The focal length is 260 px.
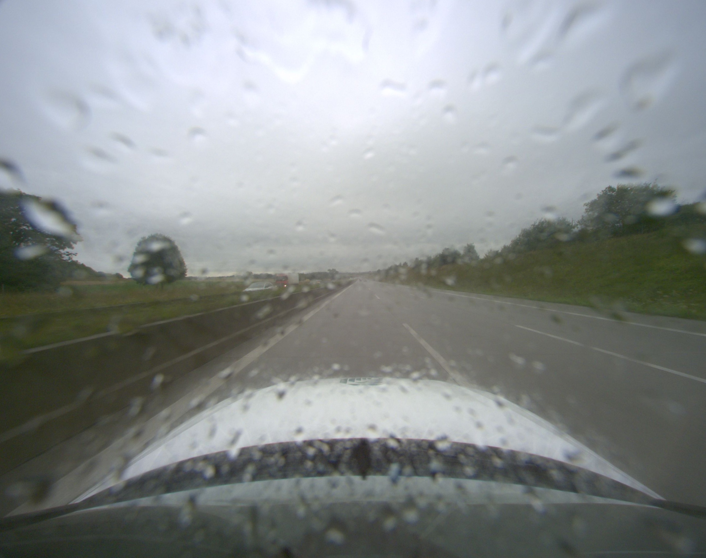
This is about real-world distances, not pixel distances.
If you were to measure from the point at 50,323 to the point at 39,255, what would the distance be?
154 ft

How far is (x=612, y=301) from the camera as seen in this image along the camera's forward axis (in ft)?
42.9

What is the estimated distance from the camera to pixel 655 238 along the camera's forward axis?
20843 mm

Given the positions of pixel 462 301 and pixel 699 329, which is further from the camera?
pixel 462 301

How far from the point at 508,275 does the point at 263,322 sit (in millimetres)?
32876

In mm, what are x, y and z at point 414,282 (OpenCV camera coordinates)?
(12625, 1202, 59125)

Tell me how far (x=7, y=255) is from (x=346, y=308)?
38.5m

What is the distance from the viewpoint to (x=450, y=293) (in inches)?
1015

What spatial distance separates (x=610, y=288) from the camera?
56.6 ft

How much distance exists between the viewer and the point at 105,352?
3130mm

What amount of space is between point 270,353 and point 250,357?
57 cm

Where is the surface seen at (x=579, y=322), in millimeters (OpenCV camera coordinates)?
(7250, 1455, 8644)

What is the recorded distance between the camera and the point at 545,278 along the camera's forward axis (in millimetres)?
25311

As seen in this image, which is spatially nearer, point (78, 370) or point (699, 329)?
point (78, 370)

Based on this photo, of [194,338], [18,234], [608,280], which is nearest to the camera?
[194,338]

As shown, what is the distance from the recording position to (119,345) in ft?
11.1

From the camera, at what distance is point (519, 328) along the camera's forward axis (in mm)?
7746

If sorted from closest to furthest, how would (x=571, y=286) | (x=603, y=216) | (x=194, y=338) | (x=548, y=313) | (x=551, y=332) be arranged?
(x=194, y=338)
(x=551, y=332)
(x=548, y=313)
(x=571, y=286)
(x=603, y=216)

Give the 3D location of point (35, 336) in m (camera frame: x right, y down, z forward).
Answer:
(-3.54, 0.64, 2.90)

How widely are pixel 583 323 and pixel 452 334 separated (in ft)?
15.8

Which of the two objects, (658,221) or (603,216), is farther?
(603,216)

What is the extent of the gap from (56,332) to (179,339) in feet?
4.60

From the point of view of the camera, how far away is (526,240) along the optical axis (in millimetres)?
42148
